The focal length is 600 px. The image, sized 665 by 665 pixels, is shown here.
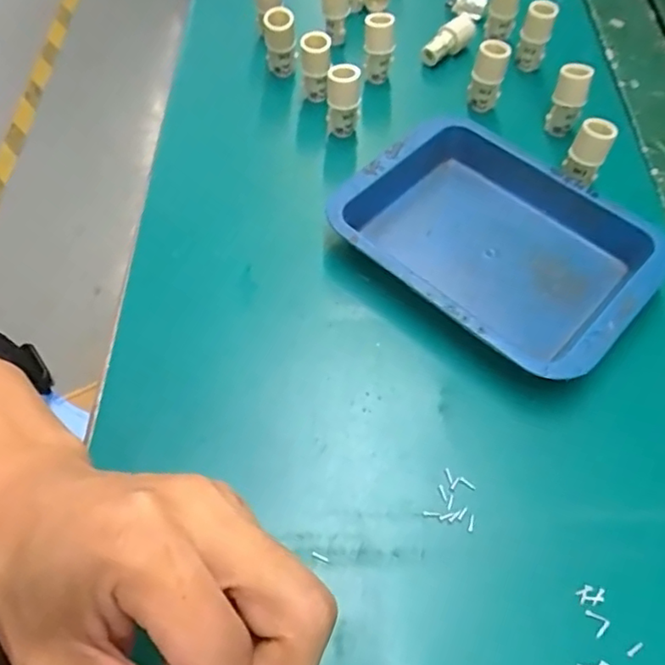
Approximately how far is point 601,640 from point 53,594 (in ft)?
0.67

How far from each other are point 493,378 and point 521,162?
0.457 ft

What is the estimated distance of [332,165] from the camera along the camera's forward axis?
373 millimetres

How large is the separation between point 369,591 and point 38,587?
5.25 inches

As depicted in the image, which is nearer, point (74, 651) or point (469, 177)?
point (74, 651)

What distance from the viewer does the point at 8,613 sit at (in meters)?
0.16

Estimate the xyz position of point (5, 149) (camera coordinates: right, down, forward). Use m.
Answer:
(-0.719, -0.402, 1.318)

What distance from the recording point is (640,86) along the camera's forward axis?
16.12 inches

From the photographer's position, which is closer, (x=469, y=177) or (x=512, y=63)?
(x=469, y=177)

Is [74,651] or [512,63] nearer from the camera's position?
[74,651]

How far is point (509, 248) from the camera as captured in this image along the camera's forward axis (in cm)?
34.9

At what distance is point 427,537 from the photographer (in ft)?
0.84

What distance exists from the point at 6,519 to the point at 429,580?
0.16 m

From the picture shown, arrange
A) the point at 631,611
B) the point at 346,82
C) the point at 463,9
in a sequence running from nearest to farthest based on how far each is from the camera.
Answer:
the point at 631,611 → the point at 346,82 → the point at 463,9

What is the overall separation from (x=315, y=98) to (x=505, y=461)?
0.868 ft

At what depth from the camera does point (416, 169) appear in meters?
0.36

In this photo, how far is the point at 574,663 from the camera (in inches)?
9.18

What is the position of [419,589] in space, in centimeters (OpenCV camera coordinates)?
(3.6, 10.6, 24.6)

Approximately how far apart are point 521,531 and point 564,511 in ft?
0.07

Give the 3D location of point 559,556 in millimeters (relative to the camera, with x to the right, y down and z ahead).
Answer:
(95, 94, 251)

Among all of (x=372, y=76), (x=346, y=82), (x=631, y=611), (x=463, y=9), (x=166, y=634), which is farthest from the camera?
(x=463, y=9)

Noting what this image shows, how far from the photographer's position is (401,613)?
0.24 metres

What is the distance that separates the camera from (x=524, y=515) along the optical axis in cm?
25.7
